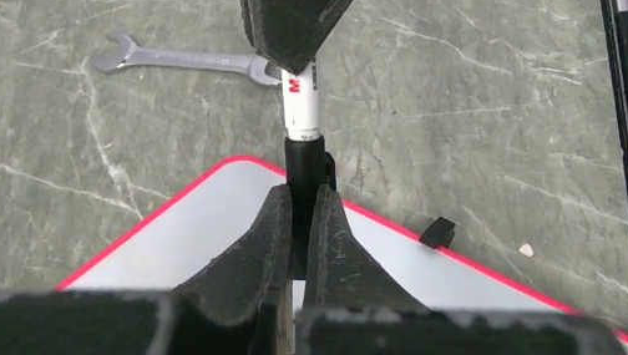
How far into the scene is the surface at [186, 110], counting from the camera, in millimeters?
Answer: approximately 513 millimeters
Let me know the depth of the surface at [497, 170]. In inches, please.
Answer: approximately 16.4 inches
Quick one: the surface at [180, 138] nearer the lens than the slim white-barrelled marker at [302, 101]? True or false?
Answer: false
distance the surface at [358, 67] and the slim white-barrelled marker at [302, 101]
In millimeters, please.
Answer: approximately 358 millimeters
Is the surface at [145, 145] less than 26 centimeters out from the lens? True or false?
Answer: false
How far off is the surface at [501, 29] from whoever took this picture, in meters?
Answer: approximately 0.460 meters
